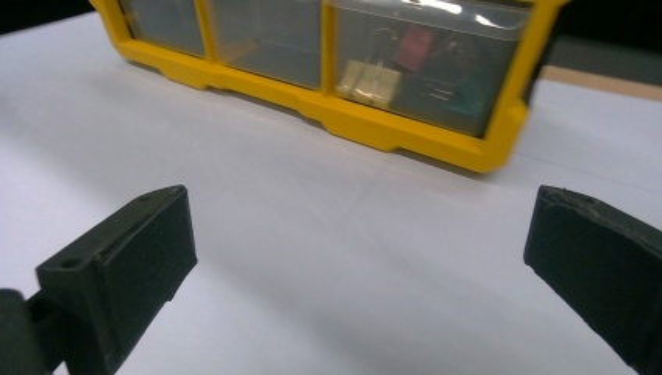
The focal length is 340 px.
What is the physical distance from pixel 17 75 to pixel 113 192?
240 millimetres

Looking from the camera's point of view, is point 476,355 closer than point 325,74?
Yes

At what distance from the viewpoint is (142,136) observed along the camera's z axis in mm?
266

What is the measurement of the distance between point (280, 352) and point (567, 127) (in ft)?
0.932

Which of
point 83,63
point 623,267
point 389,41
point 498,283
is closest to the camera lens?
point 623,267

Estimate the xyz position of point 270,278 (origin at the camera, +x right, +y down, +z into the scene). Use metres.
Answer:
(-0.031, 0.047, 0.174)

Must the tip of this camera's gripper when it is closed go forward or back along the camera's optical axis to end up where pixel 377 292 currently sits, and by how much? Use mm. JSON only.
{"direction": "forward", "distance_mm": 57}

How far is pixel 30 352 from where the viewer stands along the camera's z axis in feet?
0.150

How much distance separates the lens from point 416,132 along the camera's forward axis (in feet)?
0.749

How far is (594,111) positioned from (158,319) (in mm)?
370

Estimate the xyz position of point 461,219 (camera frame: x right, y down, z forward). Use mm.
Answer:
(79, 19, 205)

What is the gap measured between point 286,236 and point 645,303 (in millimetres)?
157

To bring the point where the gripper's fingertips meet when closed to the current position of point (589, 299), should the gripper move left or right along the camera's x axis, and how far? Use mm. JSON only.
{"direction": "right", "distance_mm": 47}

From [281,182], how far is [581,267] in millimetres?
180

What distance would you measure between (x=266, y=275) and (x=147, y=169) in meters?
0.128

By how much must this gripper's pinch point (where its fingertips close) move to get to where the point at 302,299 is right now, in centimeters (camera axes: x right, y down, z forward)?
(-2.3, 4.8, 5.4)

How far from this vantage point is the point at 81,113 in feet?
0.951

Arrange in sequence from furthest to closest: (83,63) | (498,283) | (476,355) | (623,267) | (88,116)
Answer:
1. (83,63)
2. (88,116)
3. (498,283)
4. (476,355)
5. (623,267)

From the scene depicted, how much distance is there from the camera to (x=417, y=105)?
0.742ft

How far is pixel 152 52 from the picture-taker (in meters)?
0.325

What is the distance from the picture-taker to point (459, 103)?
0.689 ft

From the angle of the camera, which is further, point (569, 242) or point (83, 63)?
point (83, 63)

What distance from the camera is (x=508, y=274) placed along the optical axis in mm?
177

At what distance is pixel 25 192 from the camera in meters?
0.218

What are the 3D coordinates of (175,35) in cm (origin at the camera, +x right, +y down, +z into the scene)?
(-14.2, -13.9, 30.9)

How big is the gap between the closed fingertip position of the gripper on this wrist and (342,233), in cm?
8.7
